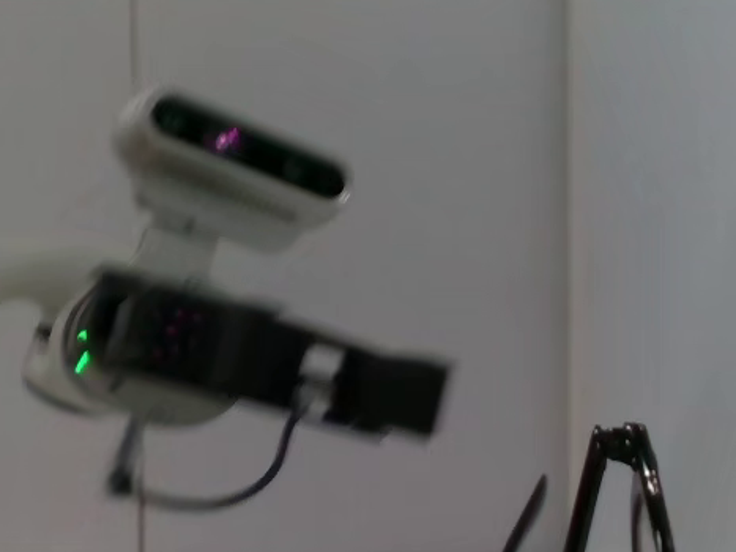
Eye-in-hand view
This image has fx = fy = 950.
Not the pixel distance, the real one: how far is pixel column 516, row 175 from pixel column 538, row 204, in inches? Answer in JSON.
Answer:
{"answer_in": 1.1}
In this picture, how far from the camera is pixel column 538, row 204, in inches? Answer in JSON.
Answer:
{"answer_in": 29.7}
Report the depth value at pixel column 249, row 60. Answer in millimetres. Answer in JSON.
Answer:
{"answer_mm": 679}
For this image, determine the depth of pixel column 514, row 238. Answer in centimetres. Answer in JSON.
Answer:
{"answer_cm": 74.7}
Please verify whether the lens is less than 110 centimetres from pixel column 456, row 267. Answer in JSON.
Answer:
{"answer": true}
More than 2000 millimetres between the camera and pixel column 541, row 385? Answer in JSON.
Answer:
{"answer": false}
